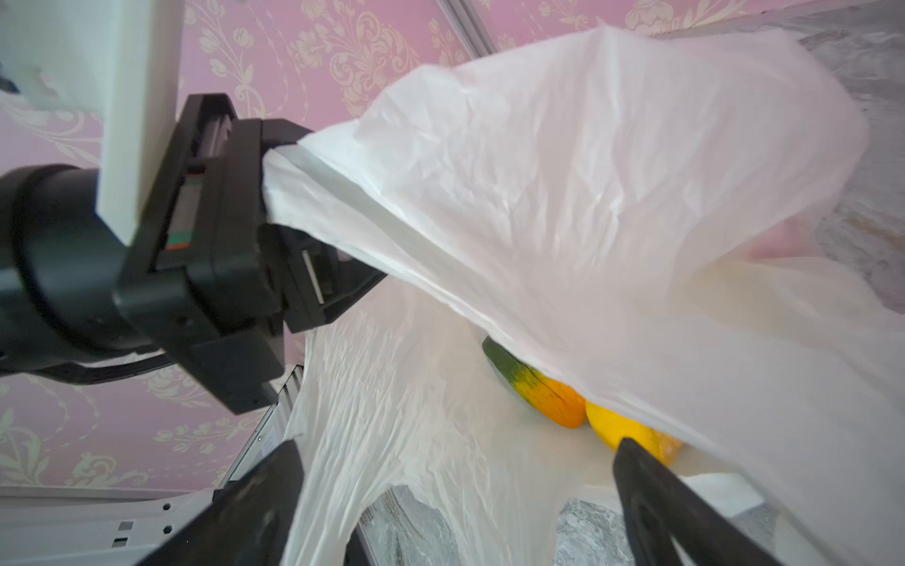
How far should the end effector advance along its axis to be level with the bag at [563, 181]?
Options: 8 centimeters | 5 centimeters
5 centimeters
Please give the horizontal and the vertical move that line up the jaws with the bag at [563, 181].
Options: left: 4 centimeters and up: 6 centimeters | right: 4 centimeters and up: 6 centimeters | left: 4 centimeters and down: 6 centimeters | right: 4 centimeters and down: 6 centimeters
right: 4 centimeters and up: 6 centimeters
